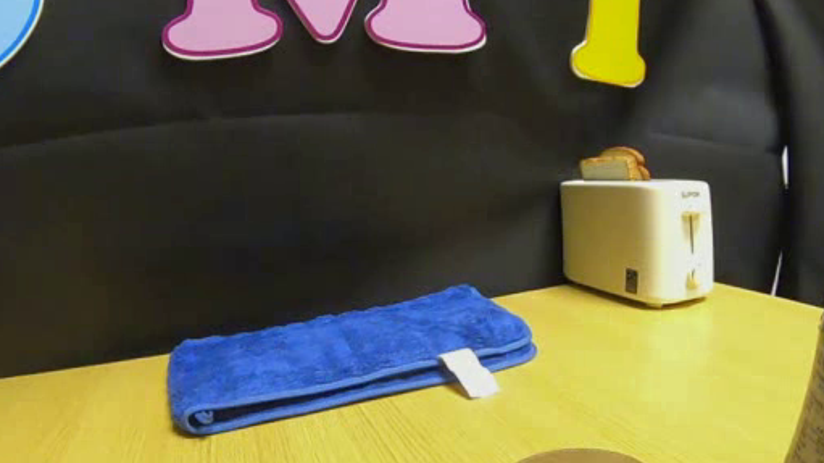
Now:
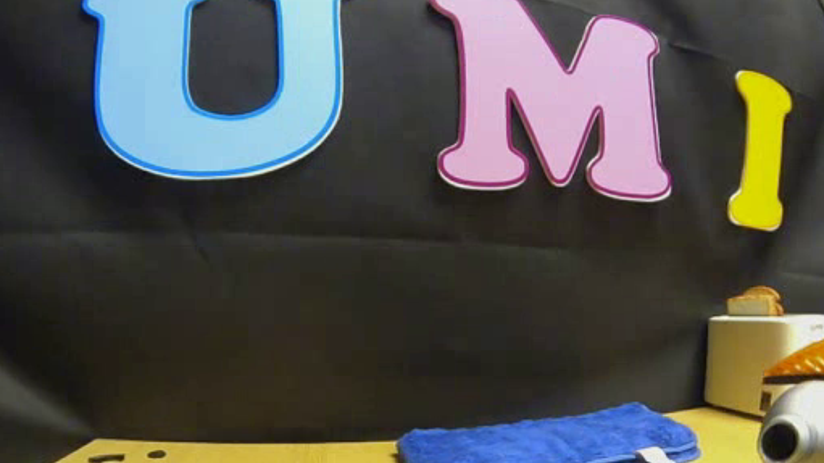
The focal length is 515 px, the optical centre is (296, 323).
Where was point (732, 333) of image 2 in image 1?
[588, 199]
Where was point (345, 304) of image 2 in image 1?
[81, 213]
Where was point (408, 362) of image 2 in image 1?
[168, 266]
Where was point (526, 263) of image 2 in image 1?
[293, 137]
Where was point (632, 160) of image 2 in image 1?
[429, 8]
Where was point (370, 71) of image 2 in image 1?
out of view
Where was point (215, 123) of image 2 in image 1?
out of view
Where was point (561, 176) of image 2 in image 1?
[329, 31]
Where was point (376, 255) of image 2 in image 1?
[104, 154]
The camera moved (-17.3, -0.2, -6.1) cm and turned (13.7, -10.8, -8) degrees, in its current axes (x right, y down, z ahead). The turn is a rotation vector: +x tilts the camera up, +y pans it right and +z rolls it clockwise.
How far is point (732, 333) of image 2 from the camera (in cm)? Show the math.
Same point in image 1: (588, 199)
Lens distortion: too large to triangulate
Depth by eye ≈ 59.7 cm
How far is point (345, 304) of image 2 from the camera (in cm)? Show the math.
Same point in image 1: (81, 213)
Lens distortion: too large to triangulate
Depth by eye ≈ 60.7 cm
